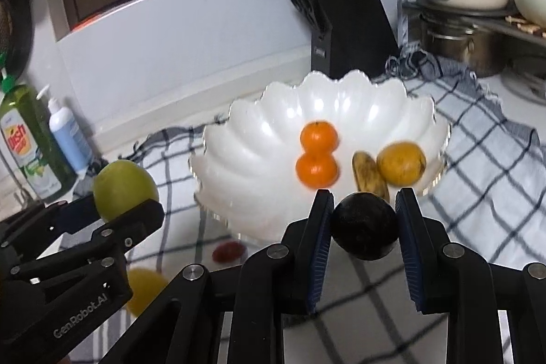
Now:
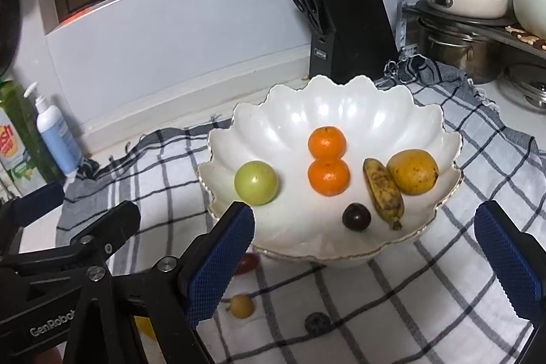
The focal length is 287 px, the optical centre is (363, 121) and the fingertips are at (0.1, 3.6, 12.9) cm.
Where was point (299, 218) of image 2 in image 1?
[284, 209]
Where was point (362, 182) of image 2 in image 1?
[351, 175]
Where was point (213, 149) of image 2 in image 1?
[207, 143]
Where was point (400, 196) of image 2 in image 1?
[385, 187]
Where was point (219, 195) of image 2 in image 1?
[209, 187]
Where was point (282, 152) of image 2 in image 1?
[275, 147]
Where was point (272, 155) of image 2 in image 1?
[266, 150]
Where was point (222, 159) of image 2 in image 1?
[216, 153]
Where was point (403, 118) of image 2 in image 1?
[397, 111]
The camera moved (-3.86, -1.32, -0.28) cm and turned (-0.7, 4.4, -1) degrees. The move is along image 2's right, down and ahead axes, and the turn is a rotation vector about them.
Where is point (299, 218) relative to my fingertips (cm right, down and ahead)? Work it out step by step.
In image 1: (284, 209)
Lens distortion: small
Without the rotation = (284, 209) rotated by (0.7, -4.4, 1) degrees = (259, 206)
Disparity in x = 259 - 299 = -40 px
Pixels from centre = 259 - 363 = -104 px
Depth = (focal length * move right - pixels from centre * move ahead) / disparity = (287 * (-3.86) - (-104) * (-0.28)) / (-40) = (-1107.82 - 29.12) / (-40) = -1136.94 / (-40) = 28.4 cm
Right of the camera ~ -6.8 cm
Down from the camera ~ 10.2 cm
From the fingertips = (right, down, depth) - fingertips = (-6.8, 10.2, 28.4) - (0.1, 3.6, 12.9) = (-6.9, 6.6, 15.5) cm
Between the fingers? no
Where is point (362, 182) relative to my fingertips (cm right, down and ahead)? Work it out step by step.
In image 1: (351, 175)
Lens distortion: small
Without the rotation = (351, 175) rotated by (0.7, -4.4, 1) degrees = (328, 171)
Disparity in x = 328 - 362 = -34 px
Pixels from centre = 328 - 363 = -35 px
Depth = (focal length * move right - pixels from centre * move ahead) / disparity = (287 * (-3.86) - (-35) * (-0.28)) / (-34) = (-1107.82 - 9.8) / (-34) = -1117.62 / (-34) = 32.9 cm
Right of the camera = (x - centre x) * depth / focal length = (362 - 363) * 32.9 / 287 = -0.1 cm
Down from the camera = (y - centre y) * depth / focal length = (182 - 121) * 32.9 / 287 = 7.0 cm
From the fingertips = (right, down, depth) - fingertips = (-0.1, 7.0, 32.9) - (0.1, 3.6, 12.9) = (-0.2, 3.4, 20.0) cm
Between the fingers? no
